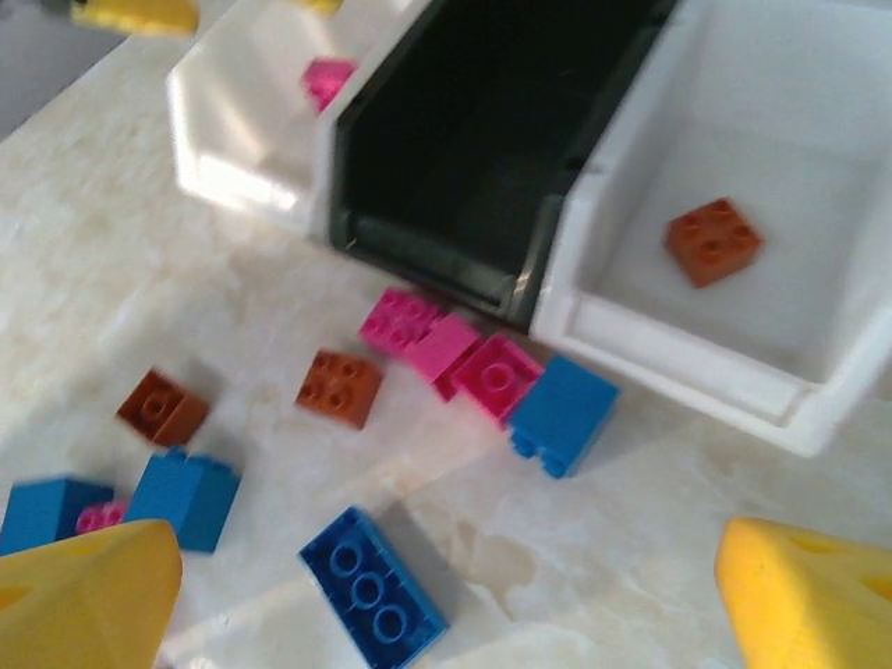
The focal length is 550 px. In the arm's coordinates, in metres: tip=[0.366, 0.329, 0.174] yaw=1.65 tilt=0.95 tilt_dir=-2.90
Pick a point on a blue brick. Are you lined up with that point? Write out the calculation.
Blue brick: at (562, 411)
Spot straight below the gripper: (529, 592)
Gap right in the image ≈ 0.021 m
Gap up in the image ≈ 0.068 m
Image right, in the arm's axes = (cos(yaw), sin(yaw)) = (cos(1.65), sin(1.65)) = (-0.079, 0.997)
Image up, in the arm's axes = (-sin(yaw), cos(yaw)) = (-0.997, -0.079)
Move = gap right · image right + gap up · image up = 0.021 · (-0.079, 0.997) + 0.068 · (-0.997, -0.079) = (-0.069, 0.016) m
Goal = tip + move = (0.366, 0.329) + (-0.069, 0.016) = (0.297, 0.345) m
Length of the move = √((-0.069)² + 0.016²) = 0.071 m
Lined up (within 0.02 m)? 0.071 ≥ 0.02, so no
